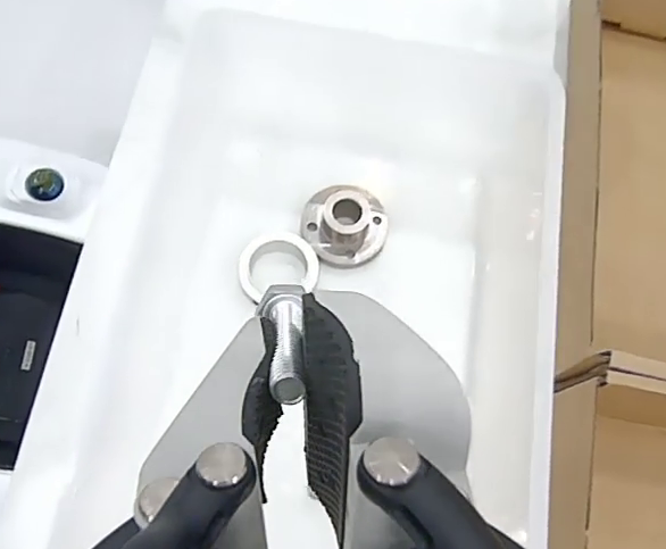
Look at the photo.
What's the camera's distance to the surface at (405, 82)?
1) 132.6 inches
2) 65.5 inches
3) 32.4 inches
4) 16.0 inches
4

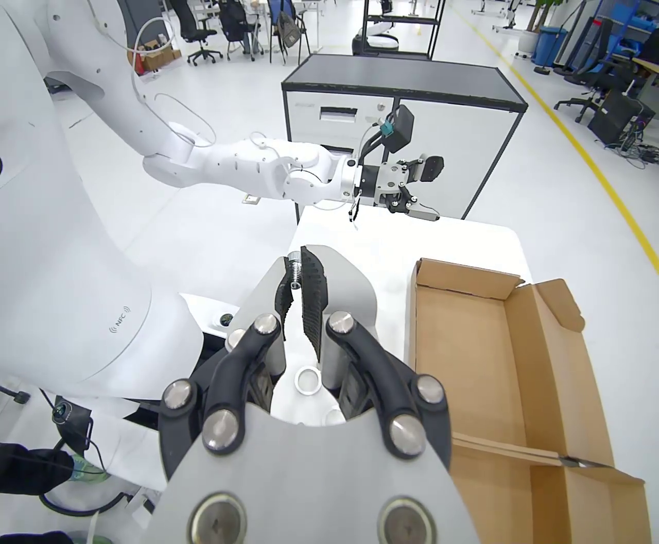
What's the camera's distance to the surface at (253, 61)?
1) 254.4 inches
2) 163.3 inches
2

